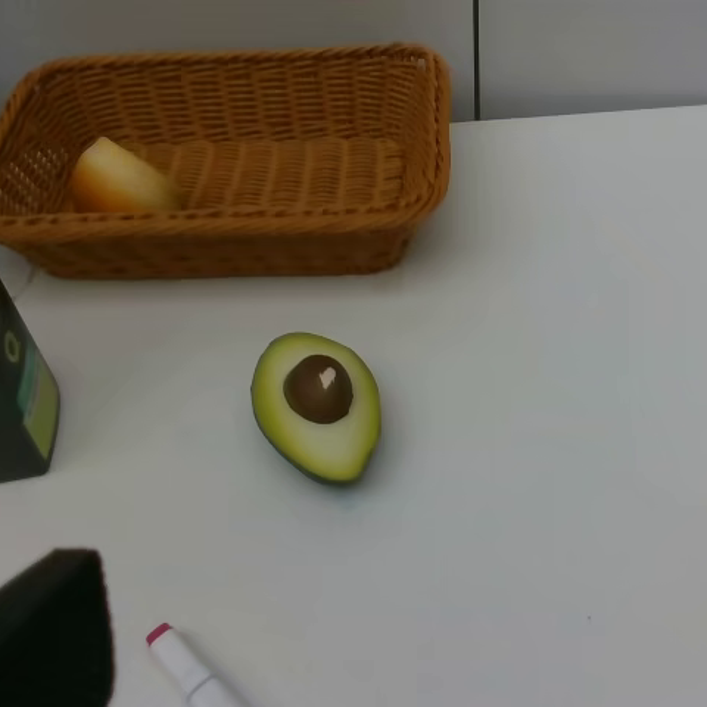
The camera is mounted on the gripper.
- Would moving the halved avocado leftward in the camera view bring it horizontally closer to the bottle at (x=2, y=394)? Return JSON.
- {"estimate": "yes"}
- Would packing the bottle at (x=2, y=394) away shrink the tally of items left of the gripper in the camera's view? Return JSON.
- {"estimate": "yes"}
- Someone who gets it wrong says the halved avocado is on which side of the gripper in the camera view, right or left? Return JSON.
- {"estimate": "right"}
